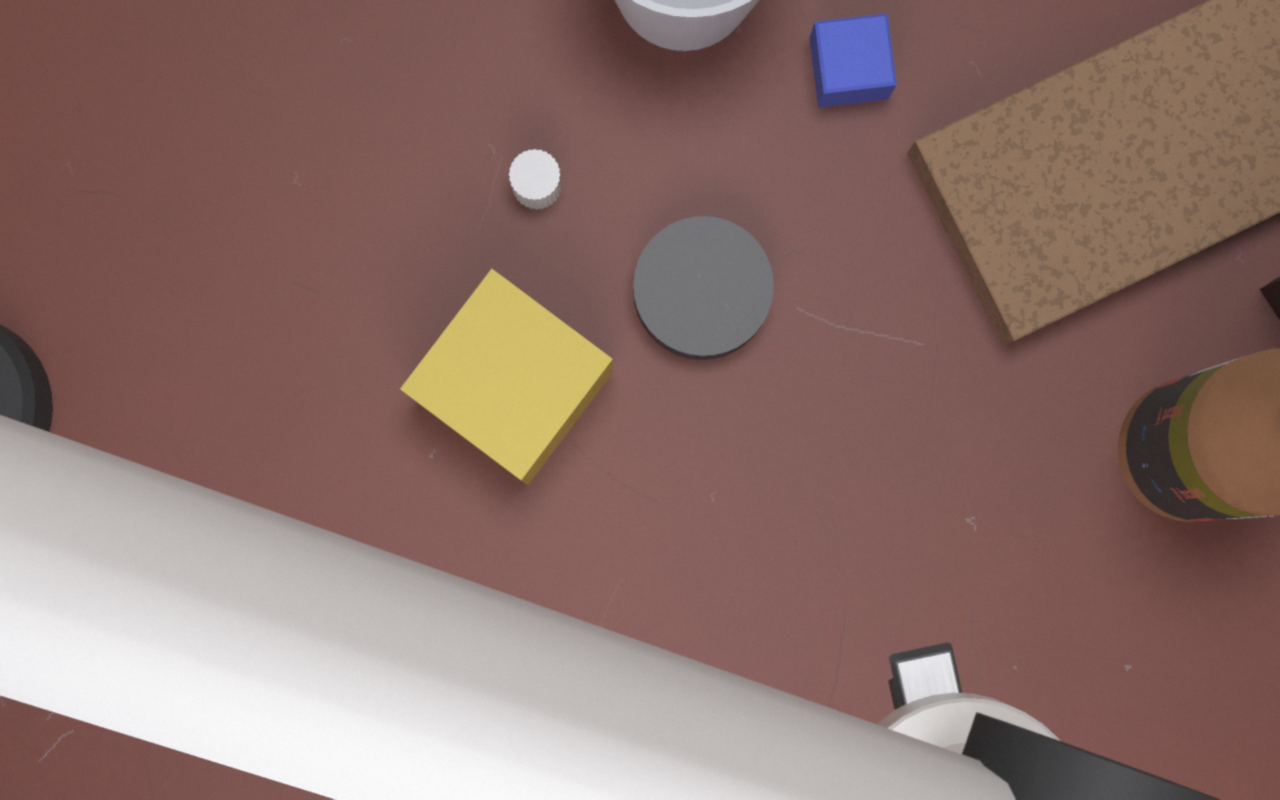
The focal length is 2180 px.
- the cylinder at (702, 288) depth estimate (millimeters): 891
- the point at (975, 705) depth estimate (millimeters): 601
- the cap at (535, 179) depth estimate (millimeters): 890
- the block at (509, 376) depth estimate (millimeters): 849
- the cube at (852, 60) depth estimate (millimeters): 889
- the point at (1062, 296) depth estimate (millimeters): 885
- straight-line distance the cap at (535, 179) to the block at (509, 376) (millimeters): 91
